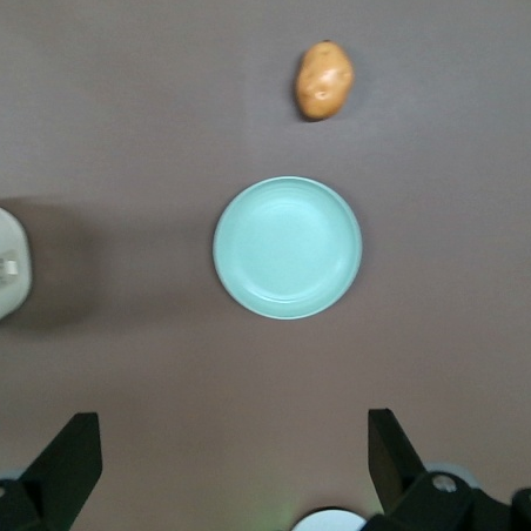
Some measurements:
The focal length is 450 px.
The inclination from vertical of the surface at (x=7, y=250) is 4 deg.
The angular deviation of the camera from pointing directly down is 14 deg.
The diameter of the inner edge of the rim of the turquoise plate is 0.185 meters.
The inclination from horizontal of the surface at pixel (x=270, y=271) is 1 deg.
